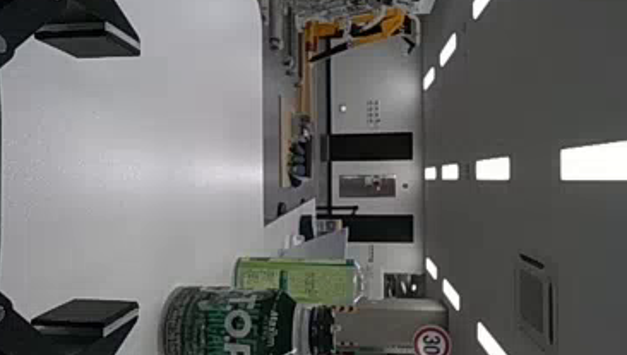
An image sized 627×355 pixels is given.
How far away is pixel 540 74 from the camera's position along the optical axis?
3.844 m

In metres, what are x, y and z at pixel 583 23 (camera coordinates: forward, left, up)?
(3.119, -2.284, 1.309)

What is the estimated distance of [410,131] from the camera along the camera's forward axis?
11.168 meters

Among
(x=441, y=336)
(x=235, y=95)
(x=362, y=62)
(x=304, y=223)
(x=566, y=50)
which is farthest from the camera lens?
(x=362, y=62)

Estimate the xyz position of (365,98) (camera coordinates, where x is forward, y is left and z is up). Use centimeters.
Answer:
(1133.6, -159.3, 241.0)

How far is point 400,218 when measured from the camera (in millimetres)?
11286

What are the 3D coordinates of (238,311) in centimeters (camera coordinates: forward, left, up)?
(27.7, 5.6, -10.0)

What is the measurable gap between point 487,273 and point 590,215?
109.12 inches

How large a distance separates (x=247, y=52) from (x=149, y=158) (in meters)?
0.315

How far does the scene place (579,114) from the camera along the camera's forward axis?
3.130m

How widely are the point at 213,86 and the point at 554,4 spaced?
433.0cm

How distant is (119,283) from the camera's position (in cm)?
25.4

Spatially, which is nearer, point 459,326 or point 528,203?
point 528,203

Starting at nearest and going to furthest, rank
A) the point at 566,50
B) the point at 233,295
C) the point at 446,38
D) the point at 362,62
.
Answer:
the point at 233,295 → the point at 566,50 → the point at 446,38 → the point at 362,62

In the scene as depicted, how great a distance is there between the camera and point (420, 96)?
11120mm

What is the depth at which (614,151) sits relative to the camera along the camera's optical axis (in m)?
2.636

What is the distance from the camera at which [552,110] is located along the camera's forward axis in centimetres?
358.9

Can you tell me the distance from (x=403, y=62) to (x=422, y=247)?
562.0 centimetres

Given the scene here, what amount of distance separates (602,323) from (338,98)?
9.452m

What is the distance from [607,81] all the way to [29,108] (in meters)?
3.569

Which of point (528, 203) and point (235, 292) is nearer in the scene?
point (235, 292)

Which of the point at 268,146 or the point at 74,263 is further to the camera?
the point at 268,146

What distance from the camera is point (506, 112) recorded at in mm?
4788
